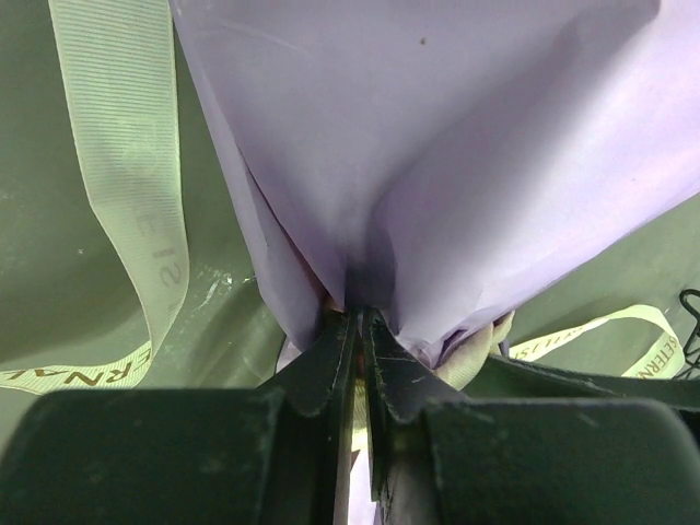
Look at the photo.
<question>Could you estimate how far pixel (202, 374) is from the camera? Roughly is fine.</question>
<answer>162 millimeters</answer>
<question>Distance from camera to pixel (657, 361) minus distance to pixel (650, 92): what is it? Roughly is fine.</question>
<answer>222 millimeters</answer>
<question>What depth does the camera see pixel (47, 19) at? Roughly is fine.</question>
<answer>95 millimeters</answer>
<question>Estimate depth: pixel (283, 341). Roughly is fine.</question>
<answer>172 millimeters</answer>
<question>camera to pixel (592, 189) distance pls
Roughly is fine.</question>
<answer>141 millimeters</answer>
